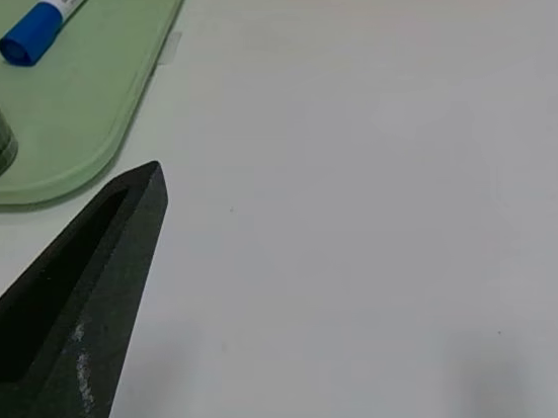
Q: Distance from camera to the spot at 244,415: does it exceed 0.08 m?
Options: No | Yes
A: Yes
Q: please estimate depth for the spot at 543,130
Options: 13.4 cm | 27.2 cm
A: 27.2 cm
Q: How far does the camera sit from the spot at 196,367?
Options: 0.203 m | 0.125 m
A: 0.203 m
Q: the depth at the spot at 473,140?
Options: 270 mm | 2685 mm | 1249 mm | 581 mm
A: 270 mm
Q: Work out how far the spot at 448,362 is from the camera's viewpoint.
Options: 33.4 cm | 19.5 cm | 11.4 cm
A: 19.5 cm
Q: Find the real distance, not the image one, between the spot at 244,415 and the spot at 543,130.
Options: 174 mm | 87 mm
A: 174 mm
